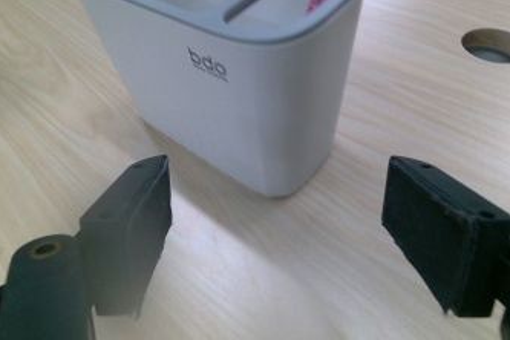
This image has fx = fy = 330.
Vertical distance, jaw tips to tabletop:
3 inches
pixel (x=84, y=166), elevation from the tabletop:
0 inches
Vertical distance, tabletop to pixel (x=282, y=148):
2 inches
